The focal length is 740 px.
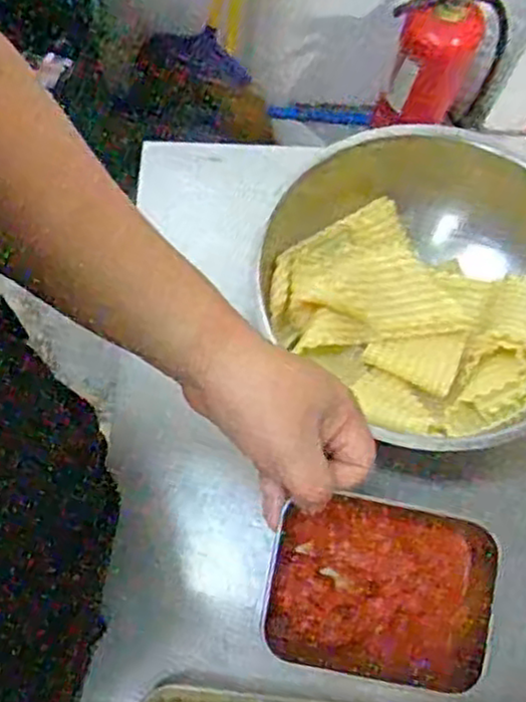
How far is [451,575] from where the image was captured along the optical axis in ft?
1.46

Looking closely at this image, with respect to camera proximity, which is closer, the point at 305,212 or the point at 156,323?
the point at 156,323

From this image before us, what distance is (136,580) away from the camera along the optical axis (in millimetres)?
552

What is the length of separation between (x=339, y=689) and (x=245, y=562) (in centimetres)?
11.3

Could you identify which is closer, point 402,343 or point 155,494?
point 155,494

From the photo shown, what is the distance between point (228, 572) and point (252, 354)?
0.23 meters

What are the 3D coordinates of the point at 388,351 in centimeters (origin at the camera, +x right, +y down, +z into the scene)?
(10.2, 0.2, 62.4)

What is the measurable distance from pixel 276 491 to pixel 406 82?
1019 millimetres

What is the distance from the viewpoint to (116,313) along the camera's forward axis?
39.3 cm

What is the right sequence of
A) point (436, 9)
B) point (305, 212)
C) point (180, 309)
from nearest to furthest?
1. point (180, 309)
2. point (305, 212)
3. point (436, 9)

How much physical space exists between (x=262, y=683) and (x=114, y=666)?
11.1cm

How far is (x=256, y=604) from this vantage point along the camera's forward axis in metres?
0.55

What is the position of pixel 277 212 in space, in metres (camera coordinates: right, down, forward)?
(0.011, -0.120, 0.664)

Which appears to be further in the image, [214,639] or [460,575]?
[214,639]

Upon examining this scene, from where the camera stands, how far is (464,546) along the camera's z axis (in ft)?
1.47

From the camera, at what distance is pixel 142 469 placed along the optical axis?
1.864ft

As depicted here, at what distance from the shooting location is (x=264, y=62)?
1.46m

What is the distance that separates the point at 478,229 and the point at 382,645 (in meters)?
0.35

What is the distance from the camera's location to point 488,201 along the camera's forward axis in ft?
2.05

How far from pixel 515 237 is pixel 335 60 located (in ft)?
2.81

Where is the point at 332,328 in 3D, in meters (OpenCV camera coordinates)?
(0.056, -0.016, 0.623)

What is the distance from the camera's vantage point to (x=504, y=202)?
620mm

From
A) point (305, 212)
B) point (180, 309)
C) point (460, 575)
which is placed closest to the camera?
point (180, 309)
